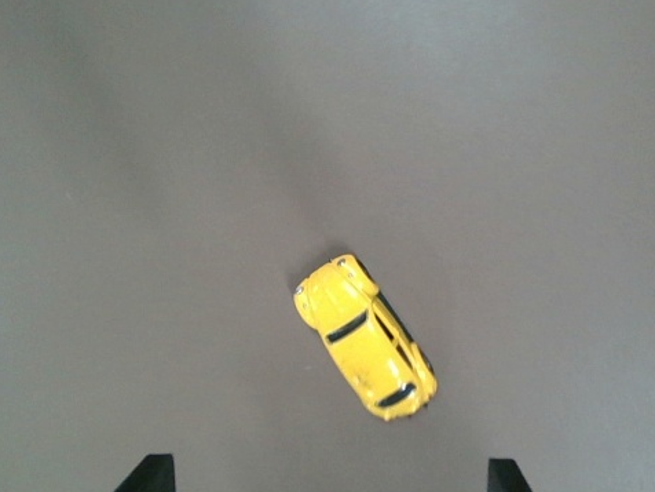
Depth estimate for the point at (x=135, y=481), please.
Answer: about 13 centimeters
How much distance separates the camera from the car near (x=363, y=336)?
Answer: about 30 centimeters
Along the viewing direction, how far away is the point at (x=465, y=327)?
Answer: about 32 centimeters
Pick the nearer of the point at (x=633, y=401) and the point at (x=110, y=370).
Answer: the point at (x=633, y=401)
